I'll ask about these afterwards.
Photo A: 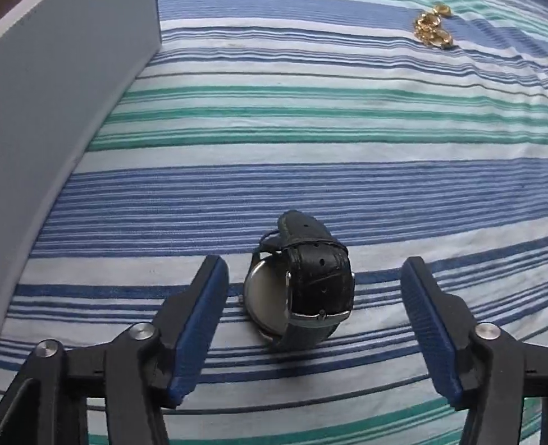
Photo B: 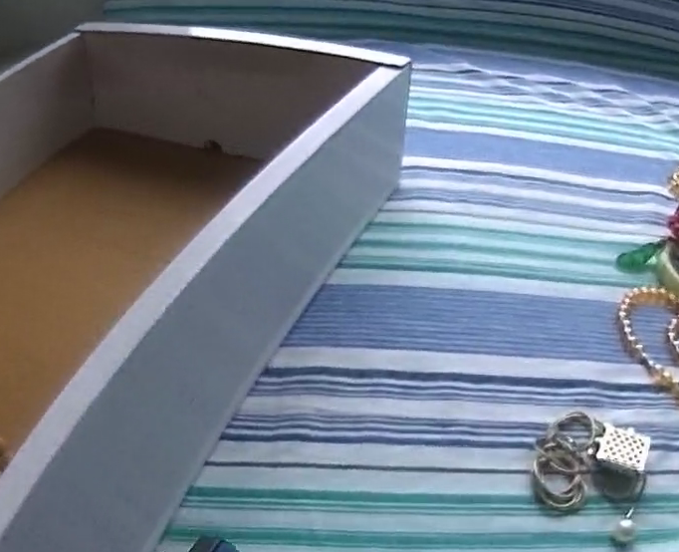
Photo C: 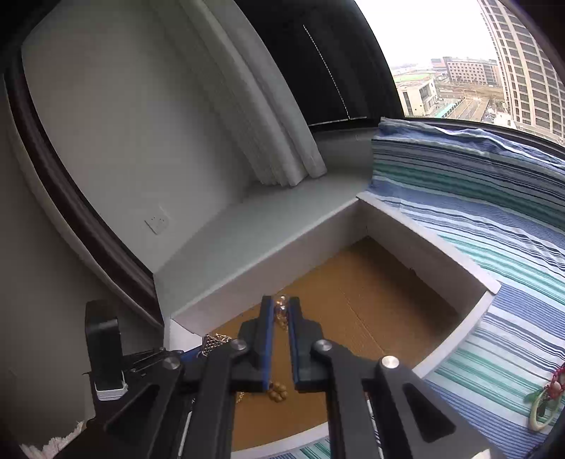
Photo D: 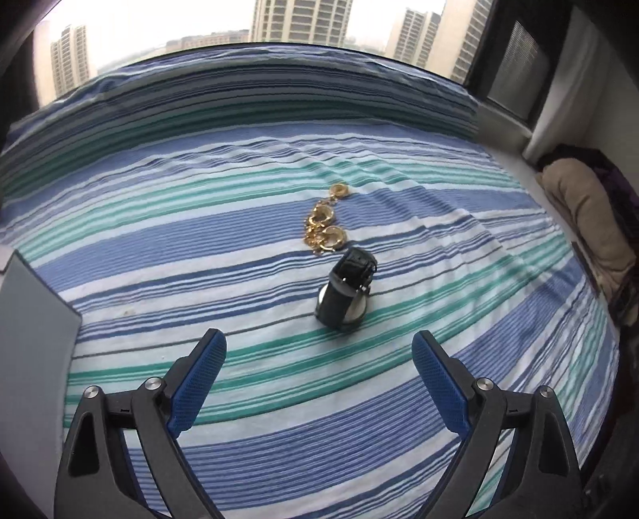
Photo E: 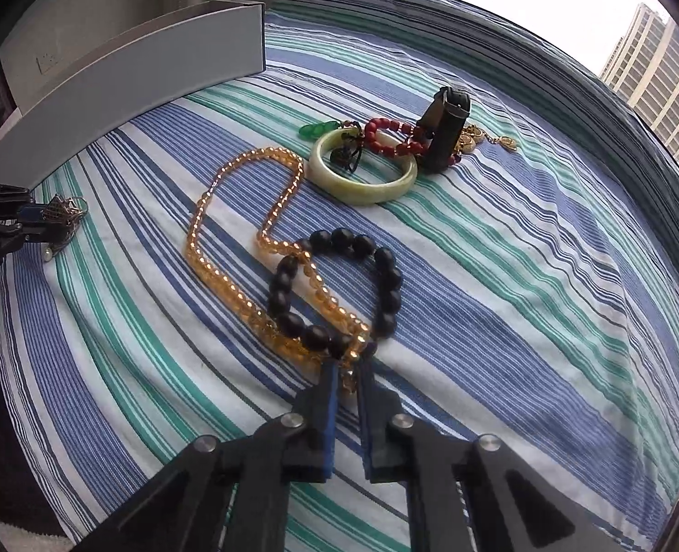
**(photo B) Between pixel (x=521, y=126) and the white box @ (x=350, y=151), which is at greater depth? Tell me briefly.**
Pixel (x=521, y=126) is farther.

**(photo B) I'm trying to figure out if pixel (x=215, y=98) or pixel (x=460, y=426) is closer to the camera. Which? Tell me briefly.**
The nearer one is pixel (x=460, y=426).

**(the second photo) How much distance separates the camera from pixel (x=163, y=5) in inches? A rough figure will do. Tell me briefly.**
Its depth is about 28in.

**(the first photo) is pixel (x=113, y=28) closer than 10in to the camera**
yes

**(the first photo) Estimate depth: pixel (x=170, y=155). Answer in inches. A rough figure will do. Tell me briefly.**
I'd estimate 8in.

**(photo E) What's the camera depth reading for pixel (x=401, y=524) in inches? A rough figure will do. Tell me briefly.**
Depth: 4in.

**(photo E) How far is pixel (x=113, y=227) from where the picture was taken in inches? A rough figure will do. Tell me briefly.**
About 6in.

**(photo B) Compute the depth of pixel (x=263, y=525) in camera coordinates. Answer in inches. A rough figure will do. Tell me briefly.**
It's about 10in away.

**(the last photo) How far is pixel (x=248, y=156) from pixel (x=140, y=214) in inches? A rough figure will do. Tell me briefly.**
The distance is about 4in.

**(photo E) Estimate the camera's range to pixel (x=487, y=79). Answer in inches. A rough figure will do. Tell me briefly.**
About 14in from the camera.

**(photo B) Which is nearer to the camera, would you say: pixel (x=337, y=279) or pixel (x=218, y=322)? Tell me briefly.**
Pixel (x=218, y=322) is nearer.

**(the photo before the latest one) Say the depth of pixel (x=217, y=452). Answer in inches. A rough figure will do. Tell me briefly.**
Maybe 5in.

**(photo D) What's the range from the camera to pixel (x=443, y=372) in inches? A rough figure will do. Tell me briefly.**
It's about 3in away.

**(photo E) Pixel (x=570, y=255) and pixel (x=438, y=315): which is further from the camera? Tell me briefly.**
It's pixel (x=570, y=255).

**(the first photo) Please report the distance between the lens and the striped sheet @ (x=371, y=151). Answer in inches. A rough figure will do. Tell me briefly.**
8in, roughly.

